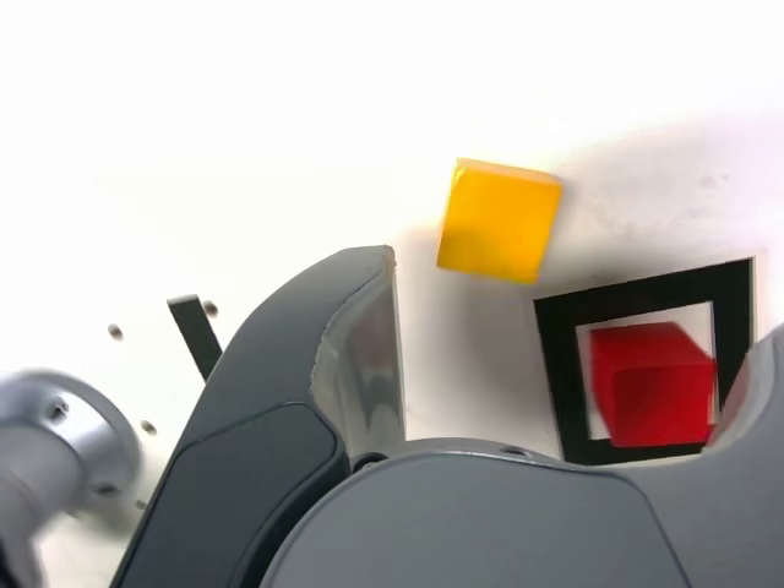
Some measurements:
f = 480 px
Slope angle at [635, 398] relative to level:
3 deg
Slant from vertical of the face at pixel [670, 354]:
1 deg
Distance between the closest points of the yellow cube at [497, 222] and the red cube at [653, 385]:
54mm
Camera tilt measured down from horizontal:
67 deg
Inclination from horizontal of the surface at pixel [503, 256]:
1 deg
